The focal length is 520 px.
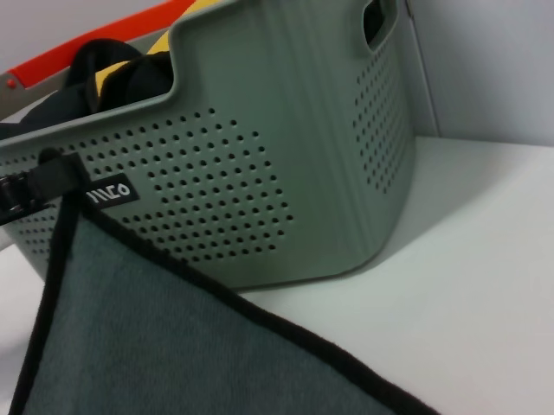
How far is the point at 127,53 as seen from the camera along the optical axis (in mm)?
541

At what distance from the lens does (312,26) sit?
276 mm

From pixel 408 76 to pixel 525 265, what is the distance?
0.229 m

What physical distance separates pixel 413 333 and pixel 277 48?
0.575ft

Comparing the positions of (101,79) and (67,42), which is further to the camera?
(67,42)

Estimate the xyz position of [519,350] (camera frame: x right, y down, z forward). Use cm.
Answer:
(12.0, 7.2, 26.7)

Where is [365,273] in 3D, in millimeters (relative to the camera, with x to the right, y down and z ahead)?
(57, 45, 363)

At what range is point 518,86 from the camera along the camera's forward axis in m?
0.407

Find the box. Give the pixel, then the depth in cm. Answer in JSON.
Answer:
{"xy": [286, 147], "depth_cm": 31.0}

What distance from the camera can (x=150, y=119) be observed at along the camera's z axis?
1.034ft

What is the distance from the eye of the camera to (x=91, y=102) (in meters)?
0.408

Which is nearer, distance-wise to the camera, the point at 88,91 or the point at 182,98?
the point at 182,98

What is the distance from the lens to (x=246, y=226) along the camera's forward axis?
13.99 inches

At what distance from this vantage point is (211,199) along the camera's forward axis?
13.57 inches

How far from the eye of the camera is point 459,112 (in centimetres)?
46.7

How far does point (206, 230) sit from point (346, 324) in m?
0.116

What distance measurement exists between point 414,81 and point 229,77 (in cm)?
25.1

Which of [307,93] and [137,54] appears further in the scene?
[137,54]

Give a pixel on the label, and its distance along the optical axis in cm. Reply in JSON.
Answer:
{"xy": [112, 191], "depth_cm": 36.2}

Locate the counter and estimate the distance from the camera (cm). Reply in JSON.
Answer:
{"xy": [467, 286], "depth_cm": 31.9}
